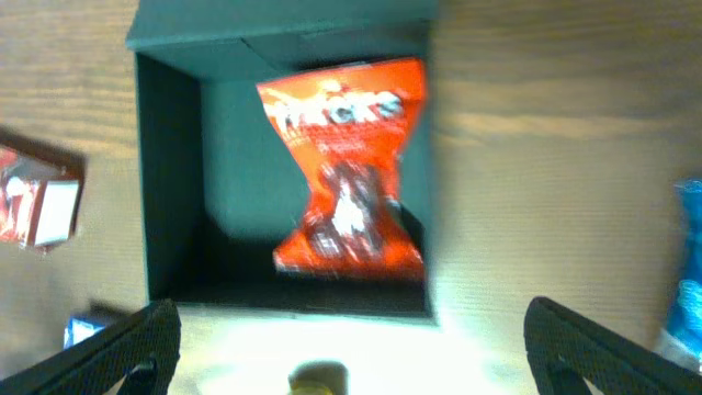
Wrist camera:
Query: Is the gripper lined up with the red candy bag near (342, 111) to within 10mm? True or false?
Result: false
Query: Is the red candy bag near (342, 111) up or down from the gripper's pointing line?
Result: up
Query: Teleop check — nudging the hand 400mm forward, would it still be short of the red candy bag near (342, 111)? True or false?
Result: false
